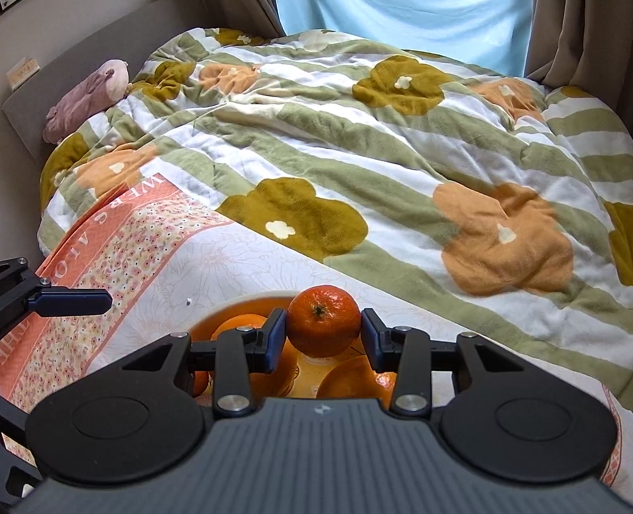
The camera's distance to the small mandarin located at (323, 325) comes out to 126 mm.
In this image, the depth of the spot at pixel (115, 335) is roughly 241 mm.
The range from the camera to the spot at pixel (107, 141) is 745 mm.
